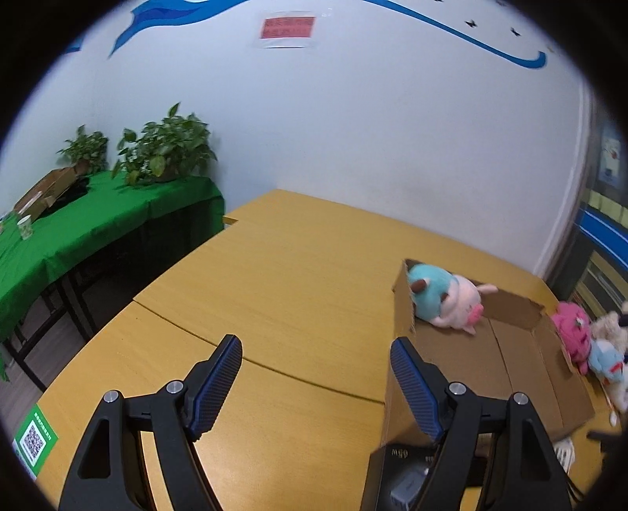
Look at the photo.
### At which pixel can you see any box, and how far away, in inches?
column 491, row 362, 13.4 in

